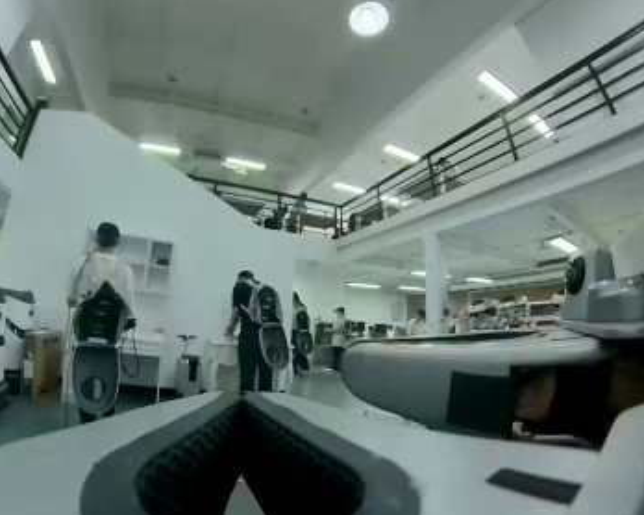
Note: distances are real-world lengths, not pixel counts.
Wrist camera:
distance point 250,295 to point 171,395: 1.31 m
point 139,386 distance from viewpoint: 2.10 m
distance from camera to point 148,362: 2.17 m
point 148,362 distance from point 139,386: 0.26 m
